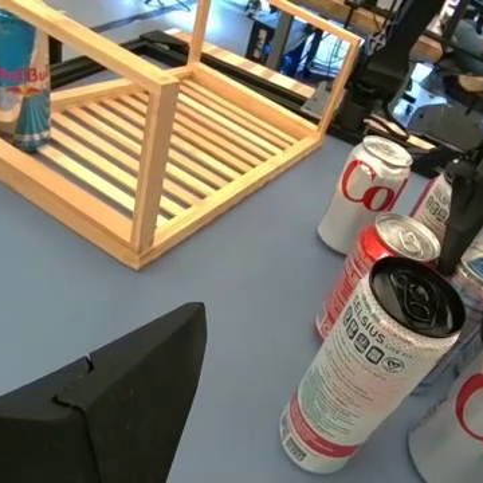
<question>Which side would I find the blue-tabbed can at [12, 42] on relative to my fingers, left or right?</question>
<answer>Left.</answer>
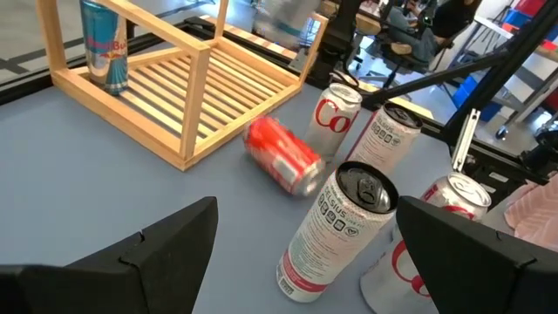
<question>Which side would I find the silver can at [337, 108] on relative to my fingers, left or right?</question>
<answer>Right.</answer>
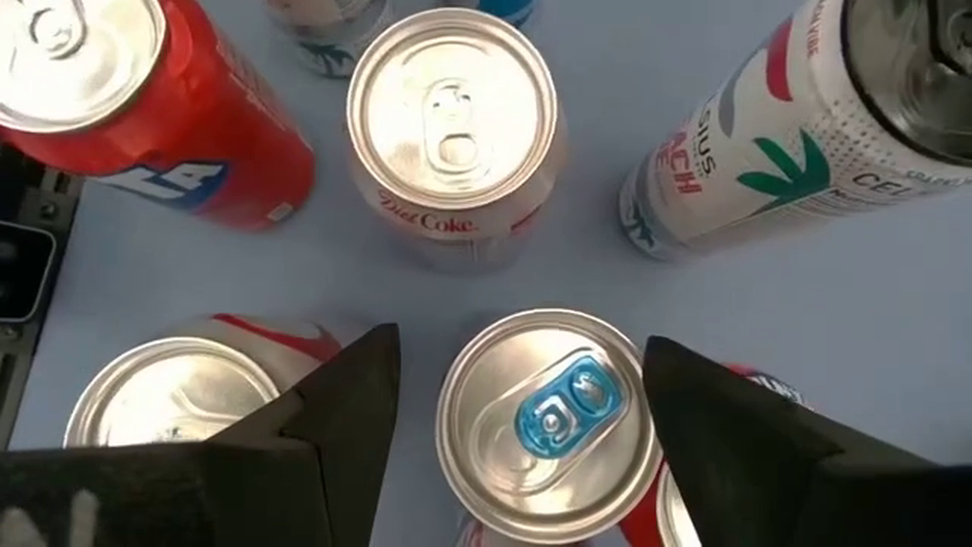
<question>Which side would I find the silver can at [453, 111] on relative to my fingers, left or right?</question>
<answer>Left.</answer>
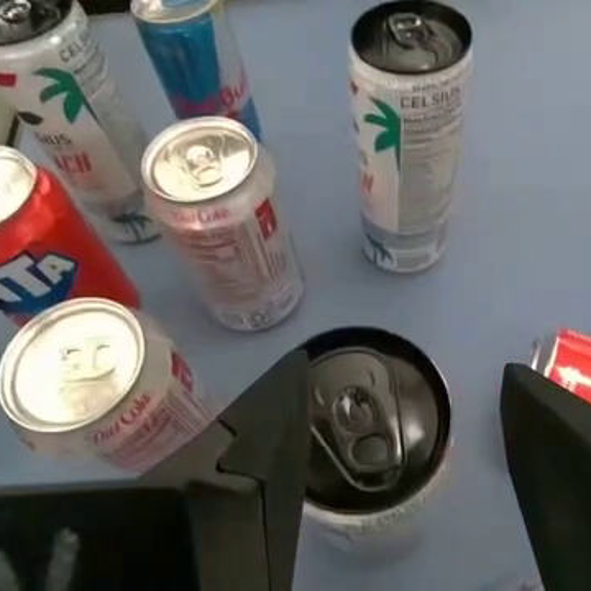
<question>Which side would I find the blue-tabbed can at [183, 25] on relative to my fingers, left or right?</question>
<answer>Left.</answer>
